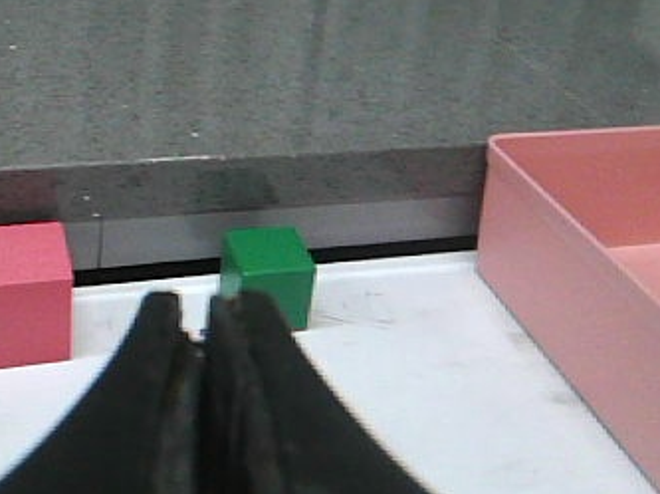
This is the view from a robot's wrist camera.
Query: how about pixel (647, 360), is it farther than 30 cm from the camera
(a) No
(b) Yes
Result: b
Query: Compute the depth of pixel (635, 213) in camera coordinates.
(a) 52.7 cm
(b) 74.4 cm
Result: b
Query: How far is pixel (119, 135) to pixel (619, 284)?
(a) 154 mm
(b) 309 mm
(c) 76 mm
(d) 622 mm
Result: b
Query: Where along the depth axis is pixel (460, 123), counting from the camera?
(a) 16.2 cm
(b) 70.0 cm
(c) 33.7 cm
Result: b
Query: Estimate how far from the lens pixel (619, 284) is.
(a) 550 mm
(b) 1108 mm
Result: a
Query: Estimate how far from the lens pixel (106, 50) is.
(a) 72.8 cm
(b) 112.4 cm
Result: a
